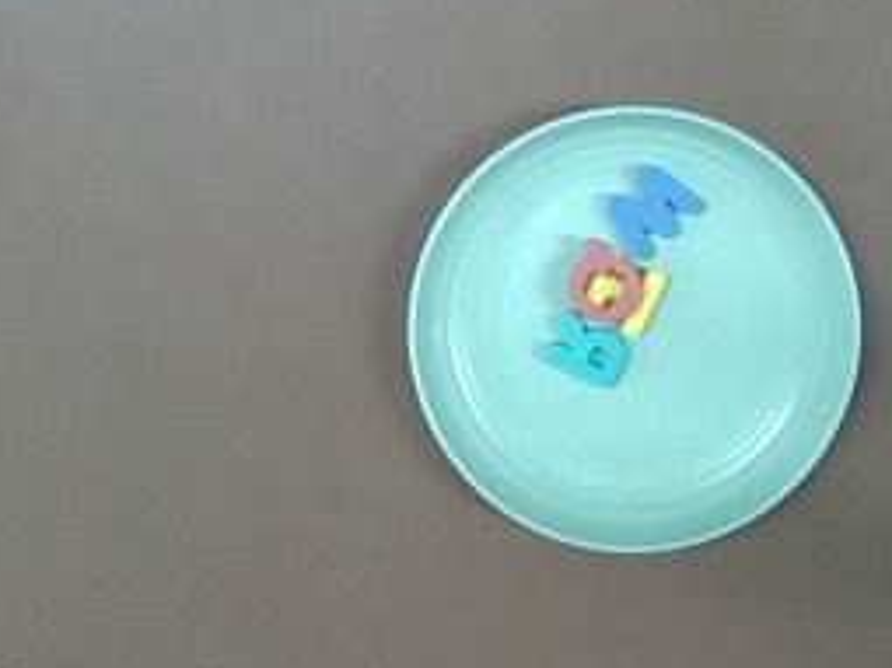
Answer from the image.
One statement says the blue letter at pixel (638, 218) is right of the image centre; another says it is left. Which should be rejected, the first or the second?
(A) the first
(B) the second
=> (B) the second
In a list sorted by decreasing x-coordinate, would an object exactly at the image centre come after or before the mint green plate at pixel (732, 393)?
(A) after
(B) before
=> (A) after
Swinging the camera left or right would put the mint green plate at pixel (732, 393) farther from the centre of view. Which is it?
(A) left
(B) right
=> (A) left
